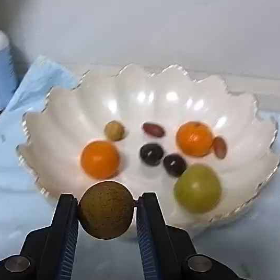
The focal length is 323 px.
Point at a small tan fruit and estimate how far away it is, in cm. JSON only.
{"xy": [114, 130], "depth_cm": 41.2}
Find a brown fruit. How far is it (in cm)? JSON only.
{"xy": [105, 209], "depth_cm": 11.4}
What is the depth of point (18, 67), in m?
0.53
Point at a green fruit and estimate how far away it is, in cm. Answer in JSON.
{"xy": [197, 189], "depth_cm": 29.0}
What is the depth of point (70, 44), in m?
0.49
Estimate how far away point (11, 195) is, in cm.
34.7
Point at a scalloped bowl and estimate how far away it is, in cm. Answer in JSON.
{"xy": [239, 117], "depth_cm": 38.0}
